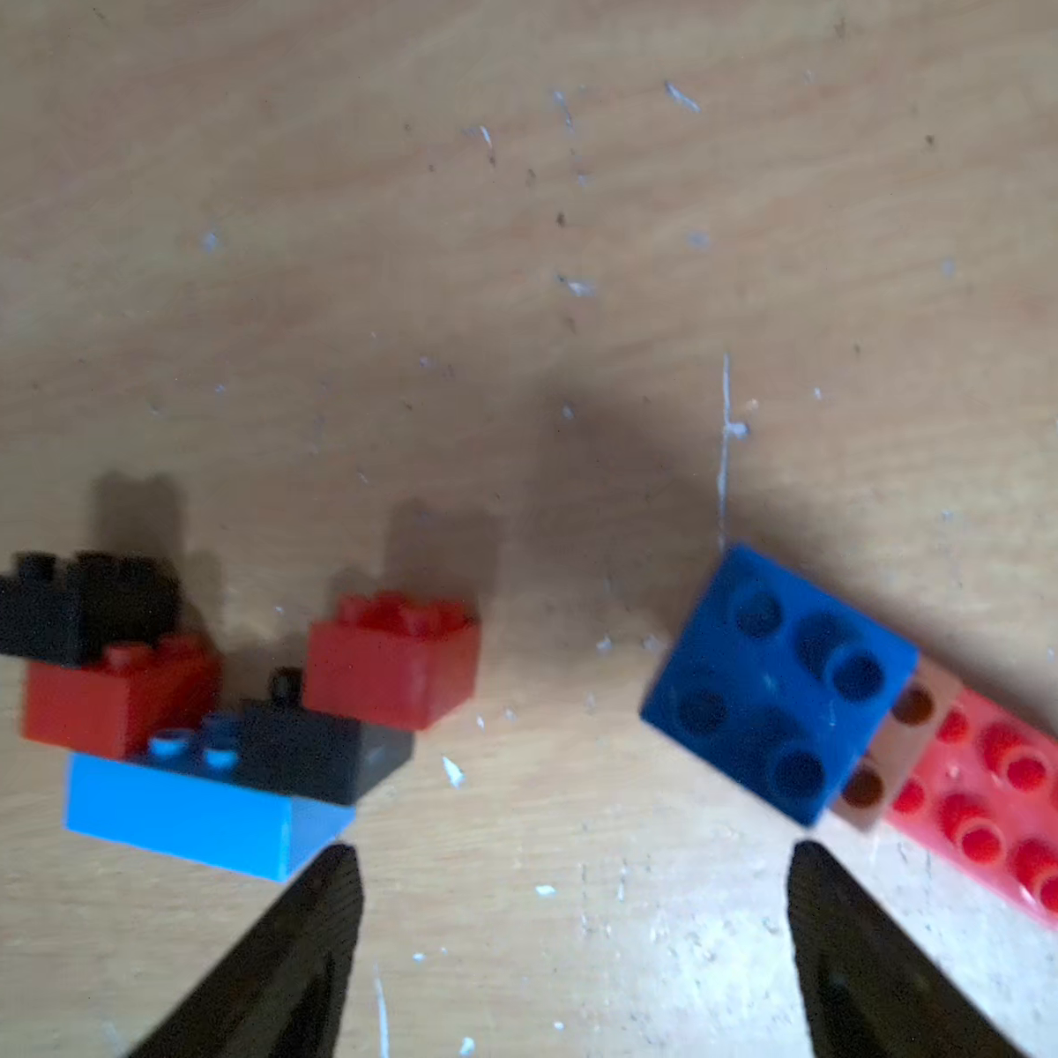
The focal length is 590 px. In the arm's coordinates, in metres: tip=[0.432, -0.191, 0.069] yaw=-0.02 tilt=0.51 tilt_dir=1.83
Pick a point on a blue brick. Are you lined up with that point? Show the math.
Blue brick: pixel (178, 809)
Going straight down, the gripper lands at: (594, 749)
Offset right in the picture ≈ -0.096 m
Offset up in the picture ≈ -0.009 m
Picture right, in the arm's axes = (cos(yaw), sin(yaw)) = (cos(-0.02), sin(-0.02)) = (1.000, -0.020)
Picture up, in the arm's axes = (-sin(yaw), cos(yaw)) = (0.020, 1.000)
Move = offset right × picture right + offset up × picture up = -0.096 × (1.000, -0.020) + (-0.009) × (0.020, 1.000) = (-0.096, -0.007) m
Goal = tip + move = (0.432, -0.191) + (-0.096, -0.007) = (0.336, -0.198) m
Length of the move = √((-0.096)² + (-0.007)²) = 0.096 m
Lined up (within 0.02 m)? 0.096 ≥ 0.02, so no
